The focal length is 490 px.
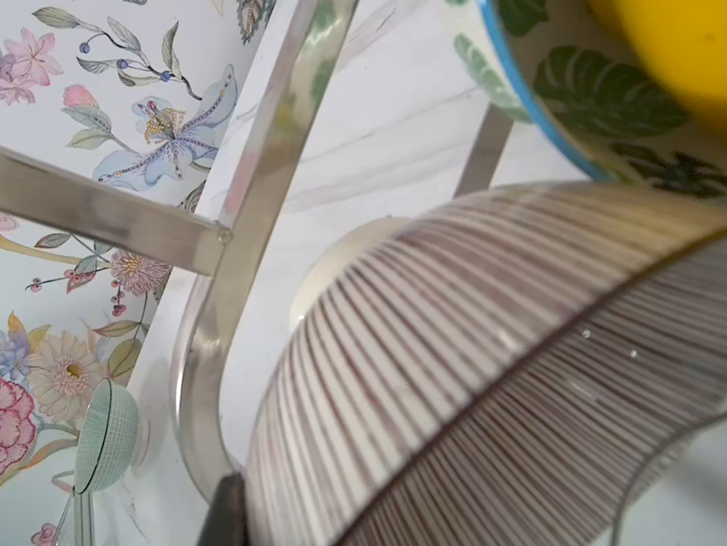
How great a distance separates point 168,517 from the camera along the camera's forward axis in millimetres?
443

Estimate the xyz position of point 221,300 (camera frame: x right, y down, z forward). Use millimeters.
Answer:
(-39, 7, 126)

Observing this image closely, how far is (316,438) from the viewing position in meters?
0.069

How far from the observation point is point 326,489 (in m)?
0.064

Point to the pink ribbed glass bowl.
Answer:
(484, 416)

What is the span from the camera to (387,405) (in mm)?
64

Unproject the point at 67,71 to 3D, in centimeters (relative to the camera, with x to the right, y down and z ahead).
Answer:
(-36.7, -23.4, 52.3)

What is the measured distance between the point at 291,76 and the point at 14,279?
0.640 metres

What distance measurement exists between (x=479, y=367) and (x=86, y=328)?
2.371 ft

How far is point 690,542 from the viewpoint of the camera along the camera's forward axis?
17.8 centimetres

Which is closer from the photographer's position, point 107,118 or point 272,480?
point 272,480

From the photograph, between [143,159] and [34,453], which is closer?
[143,159]

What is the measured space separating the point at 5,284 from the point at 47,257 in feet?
0.208

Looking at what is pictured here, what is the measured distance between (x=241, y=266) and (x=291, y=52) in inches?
2.17

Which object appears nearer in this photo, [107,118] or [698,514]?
[698,514]

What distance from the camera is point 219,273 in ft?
0.407

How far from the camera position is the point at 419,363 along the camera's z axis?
0.214 ft

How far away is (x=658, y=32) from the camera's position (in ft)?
0.314
